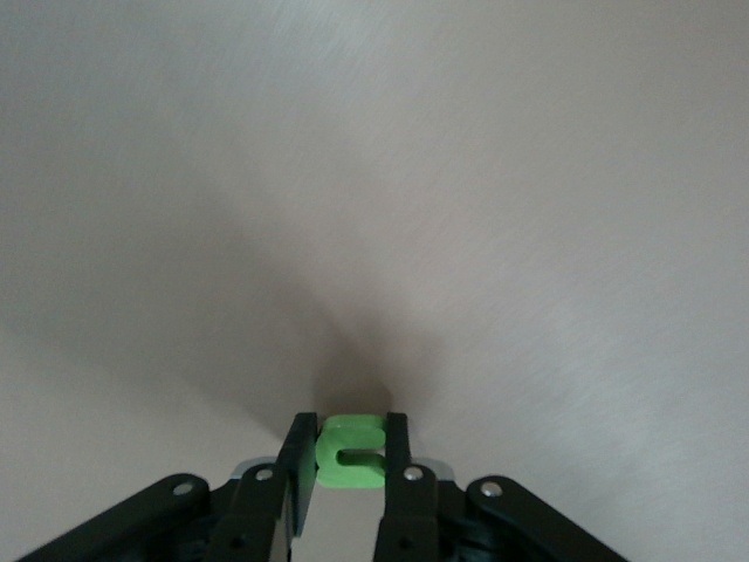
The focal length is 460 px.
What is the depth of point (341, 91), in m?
0.143
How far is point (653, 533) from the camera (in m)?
0.170
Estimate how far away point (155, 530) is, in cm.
9.7
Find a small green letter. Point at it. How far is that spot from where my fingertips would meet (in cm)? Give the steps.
Where the fingertips would meet: pixel (349, 457), depth ≈ 16.4 cm
Small green letter: pixel (351, 436), depth ≈ 14.4 cm
Forward = object depth − fingertip depth = 14.4 − 16.4 = -2.0 cm
Right of the fingertips ≈ 0.2 cm
Down from the fingertips ≈ -1.5 cm
Total distance = √(forward² + right² + down²) = √((-2.0)² + 0.2² + (-1.5)²) = 2.5 cm
